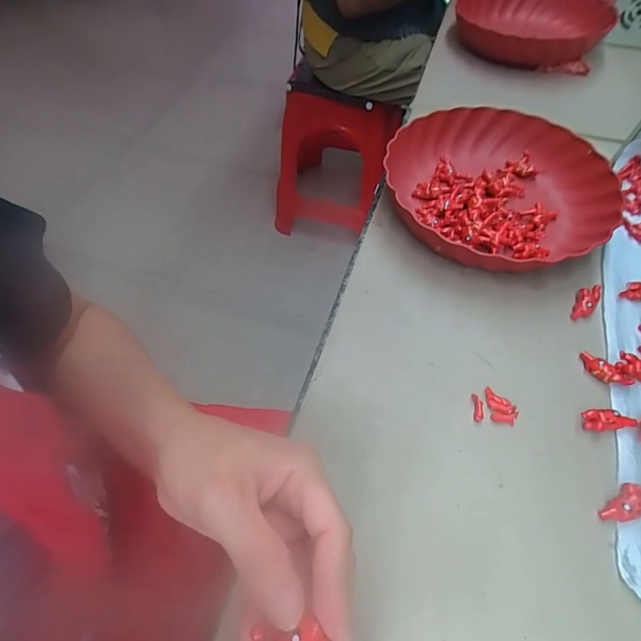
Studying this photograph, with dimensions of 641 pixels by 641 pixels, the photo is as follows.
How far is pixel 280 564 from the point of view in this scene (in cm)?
16.2

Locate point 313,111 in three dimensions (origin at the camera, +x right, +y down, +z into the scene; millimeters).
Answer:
(-18, -565, 1063)

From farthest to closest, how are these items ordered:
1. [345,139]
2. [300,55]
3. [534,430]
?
1. [345,139]
2. [300,55]
3. [534,430]

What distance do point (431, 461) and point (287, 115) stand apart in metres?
1.036

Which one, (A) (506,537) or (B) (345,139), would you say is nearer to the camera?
(A) (506,537)

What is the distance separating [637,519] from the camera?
0.926 ft

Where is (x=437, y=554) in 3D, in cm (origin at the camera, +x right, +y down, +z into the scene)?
(8.2, 16.5, 27.7)

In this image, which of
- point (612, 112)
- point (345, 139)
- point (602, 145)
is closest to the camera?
point (602, 145)

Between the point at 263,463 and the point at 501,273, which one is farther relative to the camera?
the point at 501,273

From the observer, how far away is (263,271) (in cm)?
150.6

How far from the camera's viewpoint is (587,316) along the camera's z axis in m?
0.377

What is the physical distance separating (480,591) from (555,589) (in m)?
0.052

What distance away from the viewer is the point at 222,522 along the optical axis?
16.8cm

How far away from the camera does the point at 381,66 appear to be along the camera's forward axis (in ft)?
2.845

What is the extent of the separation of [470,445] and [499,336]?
0.111 m

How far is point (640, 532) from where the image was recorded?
0.918 ft

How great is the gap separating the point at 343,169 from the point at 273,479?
148.0 centimetres

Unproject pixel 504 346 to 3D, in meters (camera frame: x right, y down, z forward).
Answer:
(0.171, 0.024, 0.364)

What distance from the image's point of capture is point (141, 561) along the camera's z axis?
0.242 metres

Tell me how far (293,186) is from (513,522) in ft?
3.817

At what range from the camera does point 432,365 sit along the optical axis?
1.180ft

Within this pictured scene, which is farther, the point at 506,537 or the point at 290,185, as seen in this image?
the point at 290,185

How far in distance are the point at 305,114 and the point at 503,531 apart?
3.546ft
